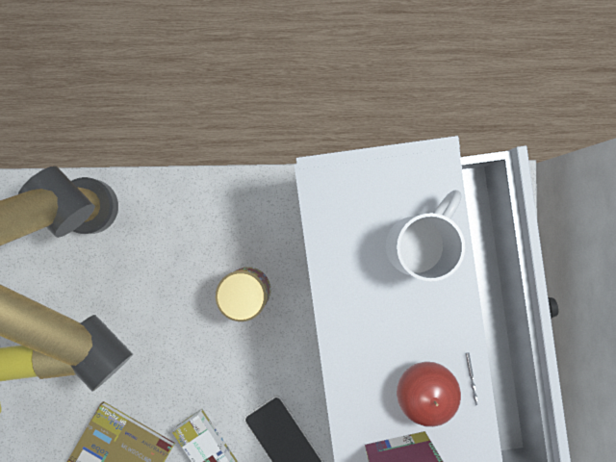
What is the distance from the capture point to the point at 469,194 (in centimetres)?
80.1

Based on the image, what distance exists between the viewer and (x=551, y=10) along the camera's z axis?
6.163ft

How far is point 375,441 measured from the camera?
0.676 m

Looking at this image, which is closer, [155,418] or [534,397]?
[534,397]

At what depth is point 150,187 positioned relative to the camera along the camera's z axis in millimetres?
944

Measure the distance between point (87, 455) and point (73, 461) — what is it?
2.3 cm

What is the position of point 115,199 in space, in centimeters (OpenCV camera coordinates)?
(-30.8, -5.0, 93.0)

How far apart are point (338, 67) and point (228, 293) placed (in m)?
1.232

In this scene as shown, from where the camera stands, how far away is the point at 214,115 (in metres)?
1.875

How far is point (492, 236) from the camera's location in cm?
80.1

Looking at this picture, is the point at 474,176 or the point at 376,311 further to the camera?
the point at 474,176

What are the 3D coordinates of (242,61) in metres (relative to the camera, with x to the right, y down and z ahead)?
(-0.214, -0.550, 1.877)

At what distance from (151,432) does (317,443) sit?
26.8 cm

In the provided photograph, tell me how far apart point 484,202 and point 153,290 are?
0.533 meters

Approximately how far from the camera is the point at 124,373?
0.942 meters

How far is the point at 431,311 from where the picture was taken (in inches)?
26.67

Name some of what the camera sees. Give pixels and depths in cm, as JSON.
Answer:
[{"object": "mug", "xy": [428, 243], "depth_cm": 67.4}]

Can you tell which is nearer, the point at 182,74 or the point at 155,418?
the point at 155,418
